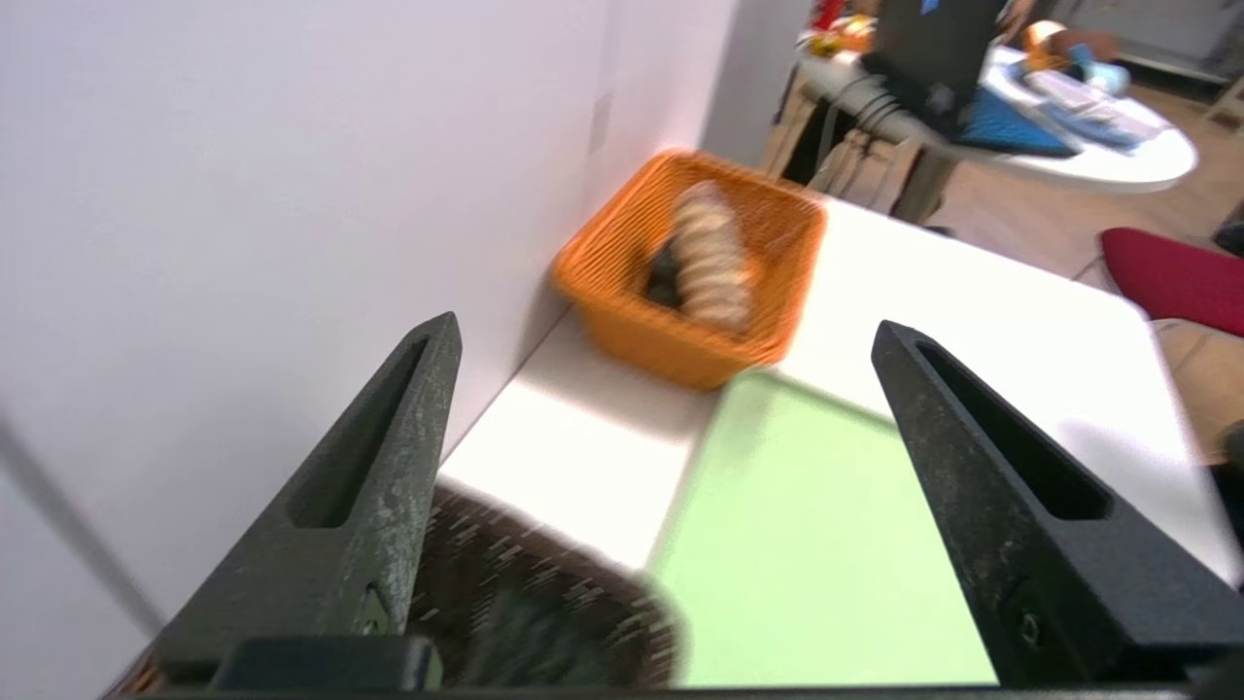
(1) teleop here, will the orange basket seen at (645, 333) fit between the pads at 0.1 m open?
A: No
B: Yes
Solution: A
